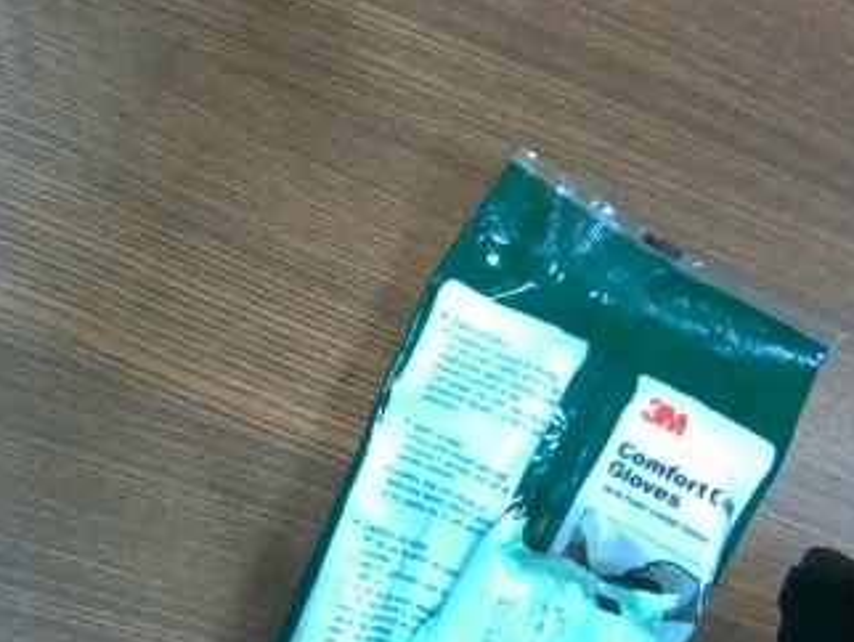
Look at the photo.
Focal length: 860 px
To center on the packet at (592, 399), the arm must translate right.
In the gripper's forward direction, the gap from the tips to the packet at (592, 399) measures 16 centimetres.
